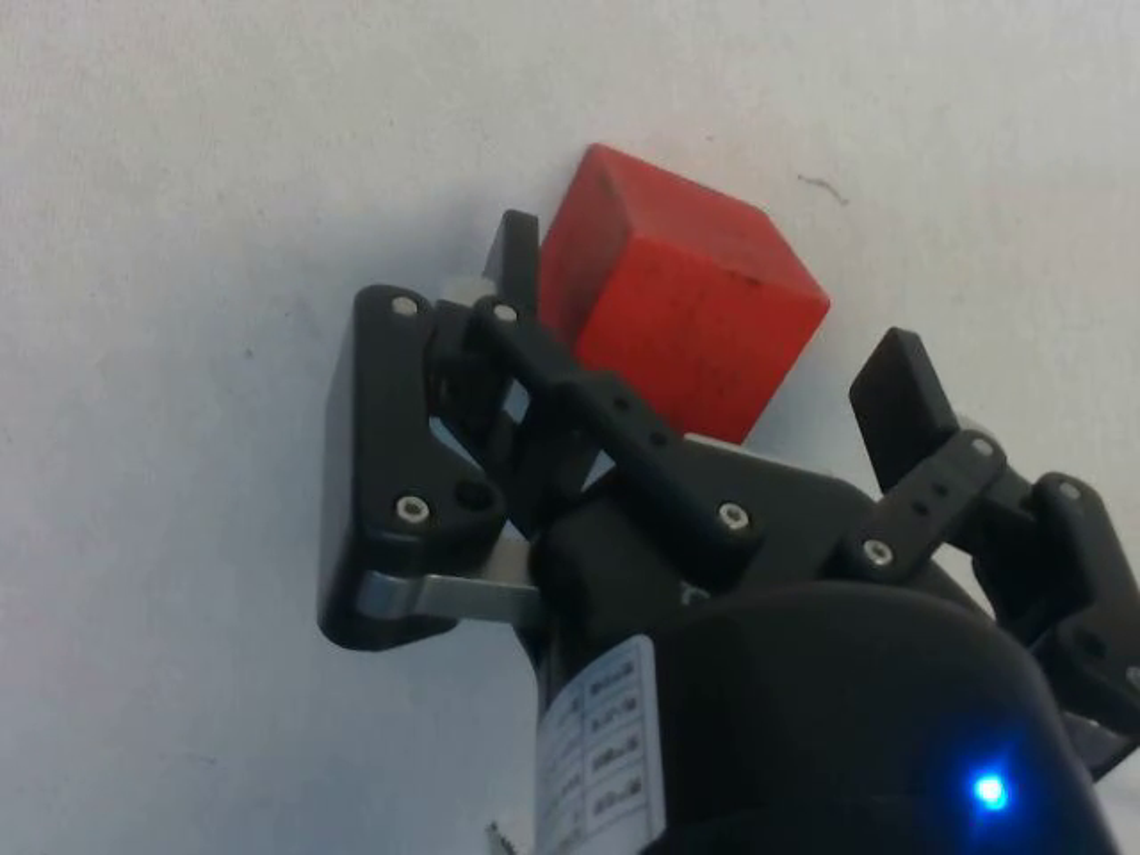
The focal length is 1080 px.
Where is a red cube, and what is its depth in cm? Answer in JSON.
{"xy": [670, 285], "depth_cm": 21.5}
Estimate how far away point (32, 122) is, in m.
0.23
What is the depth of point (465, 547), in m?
0.15
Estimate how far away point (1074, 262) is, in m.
0.29
